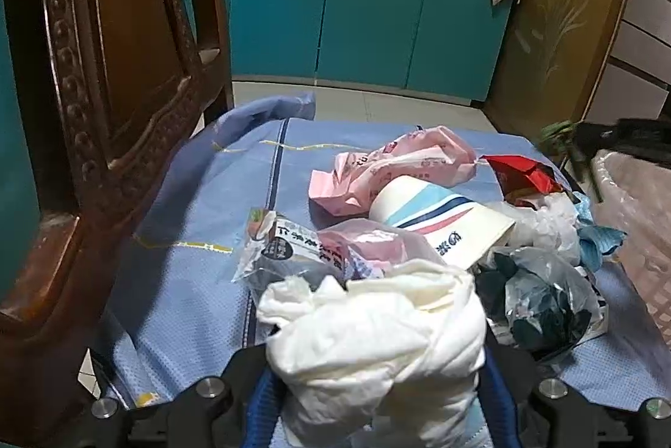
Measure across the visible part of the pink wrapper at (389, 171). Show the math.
Actual span ≈ 13.8 cm
Endpoints: (308, 196), (470, 147)
Apparent span = √((470 − 308)² + (196 − 147)²) = 169 px
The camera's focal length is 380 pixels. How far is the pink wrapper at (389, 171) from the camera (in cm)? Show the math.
Distance from the camera = focal length × actual span ÷ apparent span = 380 × 13.8 ÷ 169 = 31.0 cm
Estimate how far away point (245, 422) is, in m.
0.068
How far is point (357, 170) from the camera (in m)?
0.289
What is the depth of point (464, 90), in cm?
173.4
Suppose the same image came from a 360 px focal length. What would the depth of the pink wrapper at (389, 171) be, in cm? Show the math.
Distance from the camera = focal length × actual span ÷ apparent span = 360 × 13.8 ÷ 169 = 29.4 cm
